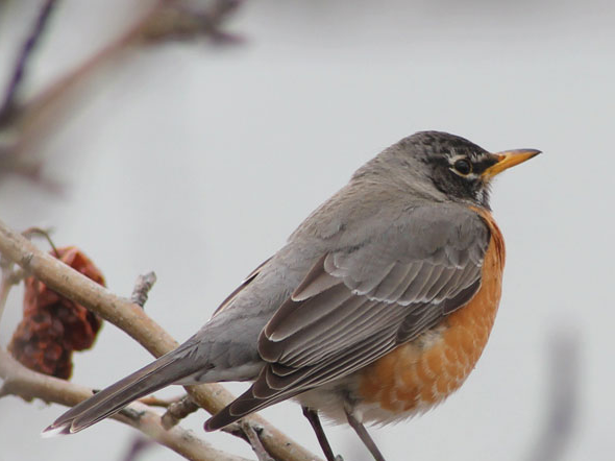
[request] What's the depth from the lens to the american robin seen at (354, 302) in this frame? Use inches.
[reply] About 25.4 inches.
